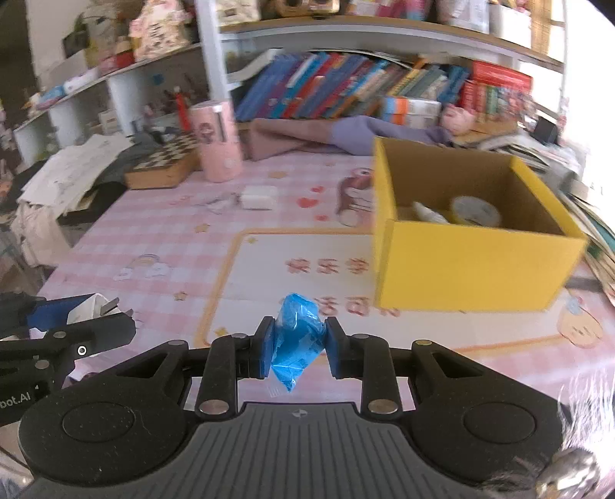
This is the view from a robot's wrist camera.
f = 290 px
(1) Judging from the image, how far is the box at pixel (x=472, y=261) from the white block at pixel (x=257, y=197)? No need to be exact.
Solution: 0.34 meters
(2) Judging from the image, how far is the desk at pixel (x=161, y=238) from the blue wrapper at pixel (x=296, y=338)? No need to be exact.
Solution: 0.39 meters
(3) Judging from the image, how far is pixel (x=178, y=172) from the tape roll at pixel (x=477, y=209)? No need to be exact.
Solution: 0.59 meters
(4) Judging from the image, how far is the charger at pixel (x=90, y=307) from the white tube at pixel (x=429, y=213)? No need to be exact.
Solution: 0.41 meters
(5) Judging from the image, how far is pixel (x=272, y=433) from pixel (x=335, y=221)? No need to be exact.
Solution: 0.40 meters
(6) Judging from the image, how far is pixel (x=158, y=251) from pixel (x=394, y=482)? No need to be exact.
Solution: 0.45 meters
